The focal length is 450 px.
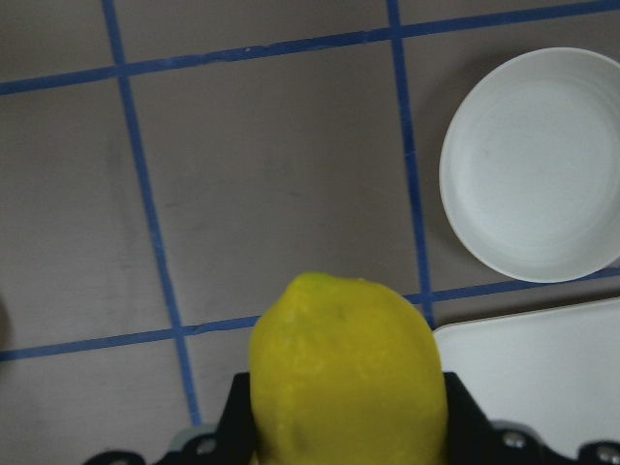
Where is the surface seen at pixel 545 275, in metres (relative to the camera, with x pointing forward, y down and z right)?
(0.412, 0.039, 0.214)

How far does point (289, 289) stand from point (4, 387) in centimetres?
42.6

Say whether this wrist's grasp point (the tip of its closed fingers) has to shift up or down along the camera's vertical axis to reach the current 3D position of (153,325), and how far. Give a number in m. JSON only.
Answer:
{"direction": "down", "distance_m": 0.031}

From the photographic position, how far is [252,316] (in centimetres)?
42.8

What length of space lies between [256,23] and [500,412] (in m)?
0.433

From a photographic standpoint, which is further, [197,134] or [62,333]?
[62,333]

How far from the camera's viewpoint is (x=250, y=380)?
0.149 metres

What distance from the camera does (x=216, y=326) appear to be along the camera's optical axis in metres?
0.429

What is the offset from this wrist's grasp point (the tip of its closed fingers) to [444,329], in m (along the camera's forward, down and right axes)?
(0.271, 0.036, 0.115)

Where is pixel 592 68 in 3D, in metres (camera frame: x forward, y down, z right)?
(0.376, -0.138, 0.235)

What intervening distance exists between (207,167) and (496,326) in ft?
1.018

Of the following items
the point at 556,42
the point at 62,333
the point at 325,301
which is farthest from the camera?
the point at 62,333

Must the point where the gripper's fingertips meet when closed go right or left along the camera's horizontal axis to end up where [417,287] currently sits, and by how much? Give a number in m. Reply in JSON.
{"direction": "right", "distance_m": 0.088}

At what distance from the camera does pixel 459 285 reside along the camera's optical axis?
1.404 feet

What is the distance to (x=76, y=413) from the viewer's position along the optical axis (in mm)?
442

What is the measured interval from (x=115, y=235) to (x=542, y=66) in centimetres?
40.0

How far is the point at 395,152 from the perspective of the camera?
40.3 cm

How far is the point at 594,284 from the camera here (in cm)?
43.1

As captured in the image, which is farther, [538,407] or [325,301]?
[538,407]

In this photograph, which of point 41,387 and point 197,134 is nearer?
point 197,134

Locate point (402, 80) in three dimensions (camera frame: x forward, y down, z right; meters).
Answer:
(0.392, -0.132, 0.079)

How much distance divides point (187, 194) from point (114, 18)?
15.8 cm

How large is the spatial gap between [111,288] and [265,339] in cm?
32.9

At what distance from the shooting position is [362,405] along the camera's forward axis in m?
0.122

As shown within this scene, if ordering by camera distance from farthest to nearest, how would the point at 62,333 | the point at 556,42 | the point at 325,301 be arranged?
1. the point at 62,333
2. the point at 556,42
3. the point at 325,301

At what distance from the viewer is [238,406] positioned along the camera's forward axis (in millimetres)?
131

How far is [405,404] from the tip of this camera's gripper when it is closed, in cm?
4.0
